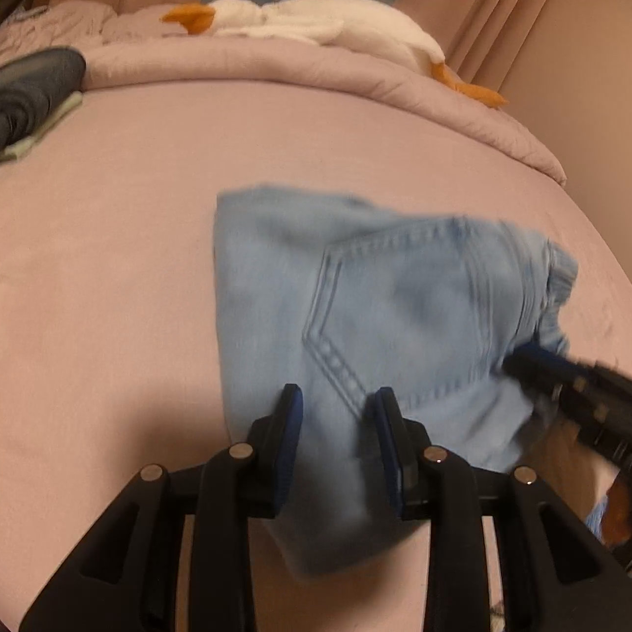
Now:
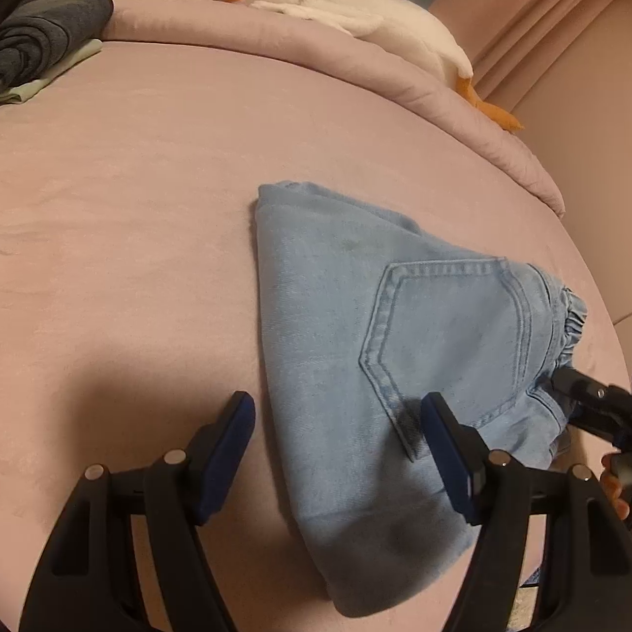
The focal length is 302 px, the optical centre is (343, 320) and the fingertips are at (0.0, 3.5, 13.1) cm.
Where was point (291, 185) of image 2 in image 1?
[245, 188]
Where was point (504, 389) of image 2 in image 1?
[469, 353]
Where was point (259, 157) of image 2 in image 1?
[225, 170]
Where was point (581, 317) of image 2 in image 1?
[569, 275]
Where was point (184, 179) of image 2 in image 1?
[157, 201]
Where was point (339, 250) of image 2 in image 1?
[282, 238]
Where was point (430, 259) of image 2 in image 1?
[370, 234]
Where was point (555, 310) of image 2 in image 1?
[531, 269]
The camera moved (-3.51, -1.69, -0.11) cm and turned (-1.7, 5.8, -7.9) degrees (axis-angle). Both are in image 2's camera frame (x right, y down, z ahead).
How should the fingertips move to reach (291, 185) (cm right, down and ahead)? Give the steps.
Same point in image 1: (245, 188)
Lens distortion: significant, but it mostly cancels in the depth
With the camera's turn undone = (245, 188) rotated by (1.7, -5.8, 7.9) degrees = (229, 157)
Parallax in x = 229 - 291 = -62 px
Pixels from centre = 229 - 343 = -114 px
Depth = (focal length * move right - pixels from centre * move ahead) / parallax = (302 * (-3.51) - (-114) * (-0.11)) / (-62) = (-1060.02 - 12.54) / (-62) = -1072.56 / (-62) = 17.3 cm
Right of the camera ~ -3.3 cm
Down from the camera ~ -8.4 cm
Offset = (right, down, depth) - fingertips = (-3.3, -8.4, 17.3) - (0.0, 3.5, 13.1) = (-3.3, -11.9, 4.2) cm
Is that point where the fingertips would close? no
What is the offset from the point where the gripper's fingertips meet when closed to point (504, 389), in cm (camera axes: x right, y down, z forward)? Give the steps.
Same point in image 1: (469, 353)
Lens distortion: too large to triangulate
Estimated depth ~ 15.0 cm
Right of the camera ~ 9.1 cm
Down from the camera ~ 3.9 cm
Offset = (right, down, depth) - fingertips = (9.1, 3.9, 15.0) - (0.0, 3.5, 13.1) = (9.1, 0.4, 1.9) cm
Is that point where the fingertips would close? no
